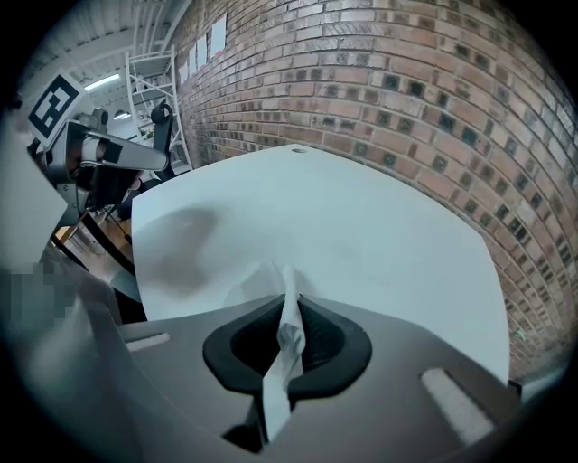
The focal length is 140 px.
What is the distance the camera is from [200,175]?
0.28 metres

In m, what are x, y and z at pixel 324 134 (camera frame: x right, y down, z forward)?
(0.130, -0.356, 0.455)

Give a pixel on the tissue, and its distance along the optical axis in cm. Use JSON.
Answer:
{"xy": [287, 335], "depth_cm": 9.3}

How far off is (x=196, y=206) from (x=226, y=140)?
976 mm

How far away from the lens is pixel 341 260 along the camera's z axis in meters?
0.14

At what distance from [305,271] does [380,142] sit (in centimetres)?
47.3

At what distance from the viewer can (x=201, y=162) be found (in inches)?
55.14

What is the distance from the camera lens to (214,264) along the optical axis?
0.423ft

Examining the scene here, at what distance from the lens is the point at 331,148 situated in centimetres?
47.0

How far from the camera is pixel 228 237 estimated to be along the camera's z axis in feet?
0.51

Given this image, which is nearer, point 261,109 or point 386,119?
point 386,119

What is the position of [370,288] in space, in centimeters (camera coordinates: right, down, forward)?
(8.2, 6.3, 12.2)

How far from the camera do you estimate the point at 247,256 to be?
0.461 ft

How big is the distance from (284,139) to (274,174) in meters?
0.41

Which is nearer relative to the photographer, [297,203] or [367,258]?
[367,258]

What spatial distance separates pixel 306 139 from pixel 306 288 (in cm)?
57.9

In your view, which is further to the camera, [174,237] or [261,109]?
[261,109]

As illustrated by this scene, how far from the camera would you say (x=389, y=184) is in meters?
0.32
